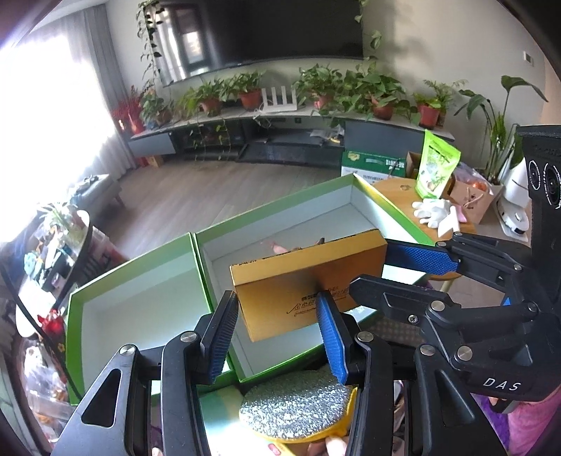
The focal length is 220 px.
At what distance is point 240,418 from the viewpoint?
13.9 cm

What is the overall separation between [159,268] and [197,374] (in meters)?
0.292

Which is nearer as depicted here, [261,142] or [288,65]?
[288,65]

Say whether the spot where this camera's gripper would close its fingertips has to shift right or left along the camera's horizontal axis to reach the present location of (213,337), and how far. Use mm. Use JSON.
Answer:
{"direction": "left", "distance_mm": 26}

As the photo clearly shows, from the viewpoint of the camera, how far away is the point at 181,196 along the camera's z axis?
1474mm

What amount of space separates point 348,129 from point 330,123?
0.114 m

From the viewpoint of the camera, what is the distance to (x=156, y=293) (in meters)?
0.312

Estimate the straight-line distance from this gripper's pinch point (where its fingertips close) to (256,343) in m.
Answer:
0.155

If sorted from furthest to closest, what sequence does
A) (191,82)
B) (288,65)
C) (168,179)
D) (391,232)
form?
(168,179)
(191,82)
(288,65)
(391,232)

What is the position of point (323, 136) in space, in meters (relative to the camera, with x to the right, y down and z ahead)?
(0.306, -0.707, 1.345)

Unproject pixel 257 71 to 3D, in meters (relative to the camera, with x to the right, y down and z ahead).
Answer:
(-0.148, -1.140, 1.138)

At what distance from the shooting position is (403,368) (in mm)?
61

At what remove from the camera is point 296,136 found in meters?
1.401

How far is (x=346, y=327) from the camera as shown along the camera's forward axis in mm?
85

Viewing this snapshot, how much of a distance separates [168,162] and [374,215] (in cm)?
219.4

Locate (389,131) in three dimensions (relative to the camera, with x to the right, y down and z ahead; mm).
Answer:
(625, -606, 994)

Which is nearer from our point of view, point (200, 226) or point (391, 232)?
point (391, 232)

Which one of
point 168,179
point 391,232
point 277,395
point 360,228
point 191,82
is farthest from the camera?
point 168,179

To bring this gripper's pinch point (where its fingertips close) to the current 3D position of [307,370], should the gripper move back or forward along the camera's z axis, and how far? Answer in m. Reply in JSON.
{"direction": "forward", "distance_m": 0.079}

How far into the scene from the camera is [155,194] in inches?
61.98

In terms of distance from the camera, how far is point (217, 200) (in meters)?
1.378

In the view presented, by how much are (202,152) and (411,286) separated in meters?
1.855

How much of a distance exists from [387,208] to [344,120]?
102.3 cm

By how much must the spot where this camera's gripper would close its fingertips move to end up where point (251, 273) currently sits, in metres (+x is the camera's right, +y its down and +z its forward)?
(-0.014, -0.018, -0.022)

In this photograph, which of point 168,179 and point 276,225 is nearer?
point 276,225

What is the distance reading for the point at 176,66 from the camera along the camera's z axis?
1.217 meters

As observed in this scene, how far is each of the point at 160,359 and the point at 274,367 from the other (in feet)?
0.429
